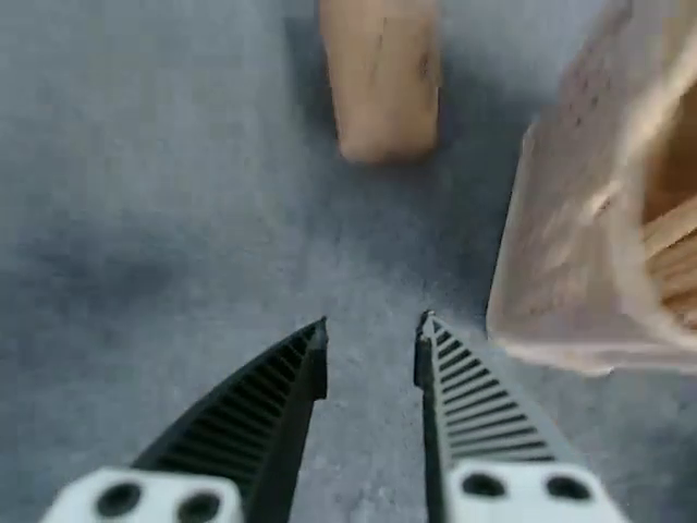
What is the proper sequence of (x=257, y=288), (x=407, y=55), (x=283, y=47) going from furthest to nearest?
(x=283, y=47), (x=257, y=288), (x=407, y=55)

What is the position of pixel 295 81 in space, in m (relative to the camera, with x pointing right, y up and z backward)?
(-0.034, 0.116, -0.319)

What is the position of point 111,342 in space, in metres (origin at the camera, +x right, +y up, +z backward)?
(-0.134, -0.046, -0.280)

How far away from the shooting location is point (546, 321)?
18.9 cm

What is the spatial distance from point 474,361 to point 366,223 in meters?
0.184

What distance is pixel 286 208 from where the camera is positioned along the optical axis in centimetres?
29.4

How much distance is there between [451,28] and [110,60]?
22.9cm

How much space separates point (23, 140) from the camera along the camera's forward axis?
32.1 cm

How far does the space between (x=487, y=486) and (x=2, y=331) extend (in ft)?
1.003

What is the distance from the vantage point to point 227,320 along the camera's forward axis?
27.8cm

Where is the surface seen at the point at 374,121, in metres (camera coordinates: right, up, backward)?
(0.013, 0.073, -0.259)

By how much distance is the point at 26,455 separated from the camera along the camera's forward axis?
26.7 cm

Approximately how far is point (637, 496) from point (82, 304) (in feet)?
1.028

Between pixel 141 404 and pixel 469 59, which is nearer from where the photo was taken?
pixel 141 404

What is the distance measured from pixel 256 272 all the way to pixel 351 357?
0.073 meters

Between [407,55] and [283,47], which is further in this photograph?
[283,47]

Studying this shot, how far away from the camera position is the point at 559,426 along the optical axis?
0.254m

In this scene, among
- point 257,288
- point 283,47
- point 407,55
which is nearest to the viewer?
point 407,55

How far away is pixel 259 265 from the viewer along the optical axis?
0.286 metres

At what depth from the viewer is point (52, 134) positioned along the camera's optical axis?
321 mm

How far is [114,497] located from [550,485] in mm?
66

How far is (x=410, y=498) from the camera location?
0.813 feet

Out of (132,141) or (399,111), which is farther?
(132,141)
